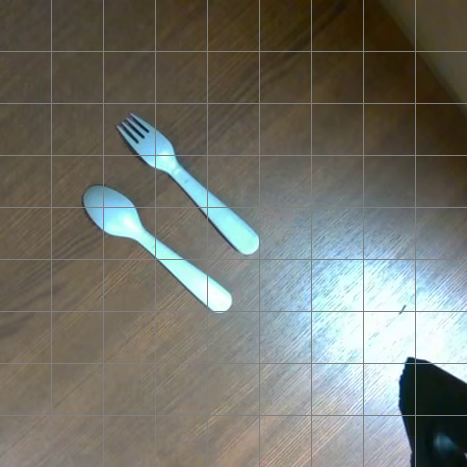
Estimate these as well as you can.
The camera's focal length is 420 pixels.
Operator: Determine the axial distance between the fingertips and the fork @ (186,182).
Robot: Roughly 10.9 inches ahead of the tips.
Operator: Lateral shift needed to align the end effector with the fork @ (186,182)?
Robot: 0.3 inches right.
